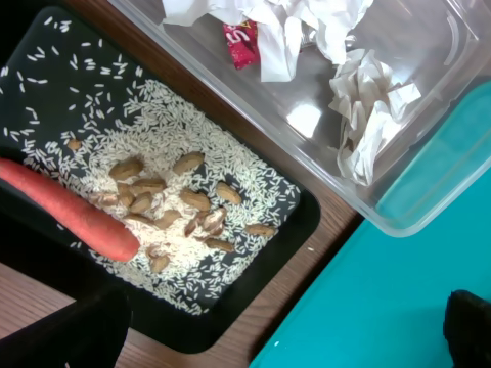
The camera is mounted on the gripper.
distance from fingertips to the carrot?
Options: 12 centimeters | 25 centimeters

25 centimeters

Compute the distance along the gripper's forward axis from the finger tips to the red wrapper.
Options: 17 centimeters | 34 centimeters

17 centimeters

how far left-right is the black tray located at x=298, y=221 relative to the hand
Round it.

Right: 1 centimeter

How much distance separates the camera from the black tray?
Options: 63 centimeters | 30 centimeters

30 centimeters

